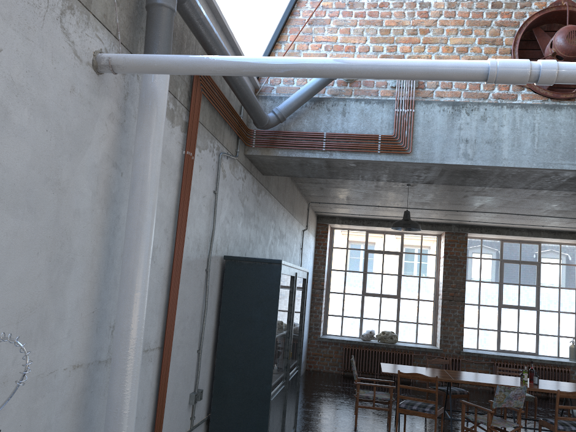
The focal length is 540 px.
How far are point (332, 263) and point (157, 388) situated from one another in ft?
36.2

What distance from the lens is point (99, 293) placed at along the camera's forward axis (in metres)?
2.91

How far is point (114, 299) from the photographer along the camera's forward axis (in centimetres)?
309

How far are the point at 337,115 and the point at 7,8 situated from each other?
13.3ft

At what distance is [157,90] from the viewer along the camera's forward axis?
2.91 metres

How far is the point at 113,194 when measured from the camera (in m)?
3.00

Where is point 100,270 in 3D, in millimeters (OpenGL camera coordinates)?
(-1004, -294, -2918)

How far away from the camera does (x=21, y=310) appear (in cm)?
227

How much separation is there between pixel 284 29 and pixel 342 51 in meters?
0.71

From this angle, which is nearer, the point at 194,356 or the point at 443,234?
the point at 194,356

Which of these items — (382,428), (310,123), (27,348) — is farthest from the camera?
(382,428)

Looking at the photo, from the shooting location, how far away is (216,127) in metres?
4.82

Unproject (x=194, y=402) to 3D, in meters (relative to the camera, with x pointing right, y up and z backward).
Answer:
(-0.78, -1.55, -4.55)

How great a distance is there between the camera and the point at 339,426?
8.28m

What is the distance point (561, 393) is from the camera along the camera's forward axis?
284 inches

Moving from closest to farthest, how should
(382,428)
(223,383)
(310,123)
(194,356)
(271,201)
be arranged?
(194,356)
(223,383)
(310,123)
(271,201)
(382,428)

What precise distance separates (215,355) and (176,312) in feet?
4.26

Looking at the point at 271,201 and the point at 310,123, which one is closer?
the point at 310,123

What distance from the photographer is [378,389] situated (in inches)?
463

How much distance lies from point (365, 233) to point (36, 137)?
12.8 meters

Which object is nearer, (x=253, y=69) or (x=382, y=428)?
(x=253, y=69)

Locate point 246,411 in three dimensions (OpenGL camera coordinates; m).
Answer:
(-0.38, -1.79, -4.99)

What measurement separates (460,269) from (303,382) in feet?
15.8
